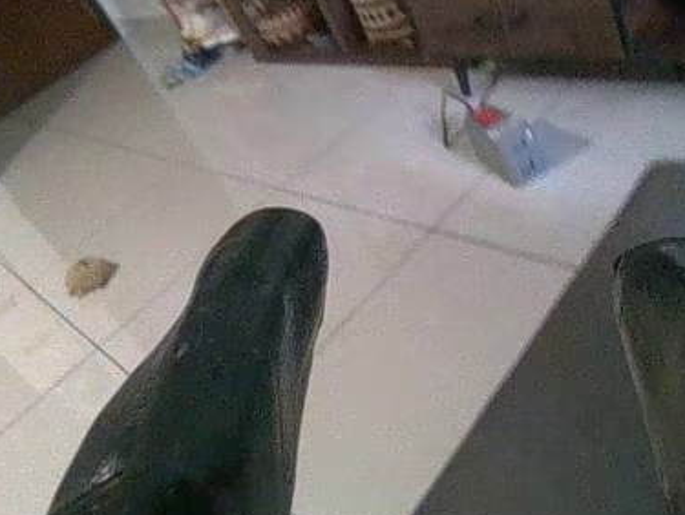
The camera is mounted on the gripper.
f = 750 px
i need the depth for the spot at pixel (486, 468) 57.5 cm.
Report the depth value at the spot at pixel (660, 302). 8.6 cm.
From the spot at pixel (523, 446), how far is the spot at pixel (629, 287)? 50.4 cm.
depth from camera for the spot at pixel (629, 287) 9.7 cm.
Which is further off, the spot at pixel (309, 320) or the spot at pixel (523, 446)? The spot at pixel (523, 446).
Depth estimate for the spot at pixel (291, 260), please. 9.0 cm.
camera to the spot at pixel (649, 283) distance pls 9.0 cm.
